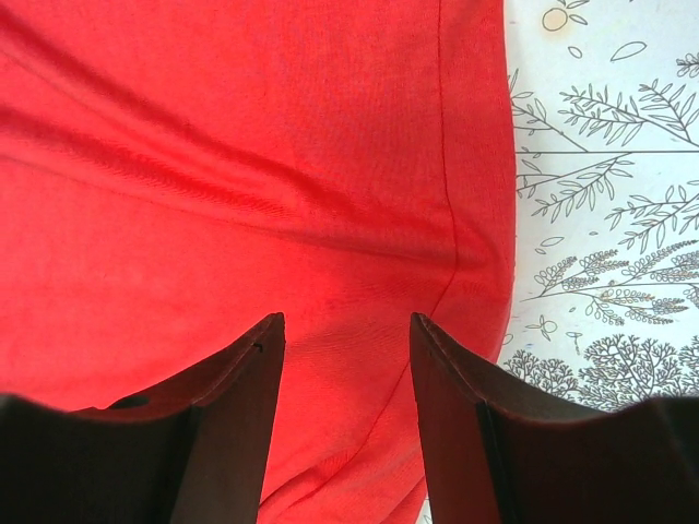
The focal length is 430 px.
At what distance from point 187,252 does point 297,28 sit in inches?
4.89

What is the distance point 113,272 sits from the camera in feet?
0.815

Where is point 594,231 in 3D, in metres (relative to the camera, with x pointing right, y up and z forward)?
(0.102, 0.015, 0.178)

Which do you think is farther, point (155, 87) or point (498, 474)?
point (155, 87)

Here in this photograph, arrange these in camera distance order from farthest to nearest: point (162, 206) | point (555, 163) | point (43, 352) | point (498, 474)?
point (43, 352) > point (162, 206) > point (555, 163) > point (498, 474)

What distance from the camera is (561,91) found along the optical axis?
6.56 inches

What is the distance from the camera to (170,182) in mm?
216

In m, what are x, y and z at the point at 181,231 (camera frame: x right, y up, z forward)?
(-0.089, 0.019, 0.228)

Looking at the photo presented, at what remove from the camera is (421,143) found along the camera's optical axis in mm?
180

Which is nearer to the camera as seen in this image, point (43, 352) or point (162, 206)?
point (162, 206)

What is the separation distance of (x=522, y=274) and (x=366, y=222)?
0.241ft

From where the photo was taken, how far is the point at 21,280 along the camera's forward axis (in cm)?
26.9

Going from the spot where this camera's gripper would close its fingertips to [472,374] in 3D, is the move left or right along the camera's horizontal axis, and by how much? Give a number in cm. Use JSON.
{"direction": "right", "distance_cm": 2.7}

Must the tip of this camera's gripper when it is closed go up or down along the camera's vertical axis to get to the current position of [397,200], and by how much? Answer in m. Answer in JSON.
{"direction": "up", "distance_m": 0.048}

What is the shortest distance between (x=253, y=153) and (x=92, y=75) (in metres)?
0.096

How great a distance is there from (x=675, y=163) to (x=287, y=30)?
167mm

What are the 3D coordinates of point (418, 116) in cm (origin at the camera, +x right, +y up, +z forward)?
(2.9, 6.3, 17.8)

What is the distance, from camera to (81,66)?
0.215m

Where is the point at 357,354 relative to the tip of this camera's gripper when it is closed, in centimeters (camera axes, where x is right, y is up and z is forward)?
(0.5, -2.5, 6.8)

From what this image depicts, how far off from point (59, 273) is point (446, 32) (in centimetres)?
25.3

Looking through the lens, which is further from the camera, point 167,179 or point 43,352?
point 43,352

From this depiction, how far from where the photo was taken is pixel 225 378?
0.290 feet

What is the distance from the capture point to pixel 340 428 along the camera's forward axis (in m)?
0.229

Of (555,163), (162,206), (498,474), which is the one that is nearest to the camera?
(498,474)

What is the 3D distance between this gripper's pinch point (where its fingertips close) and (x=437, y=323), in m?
0.061

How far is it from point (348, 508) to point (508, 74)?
23.2cm

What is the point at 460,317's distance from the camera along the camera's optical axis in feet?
0.620
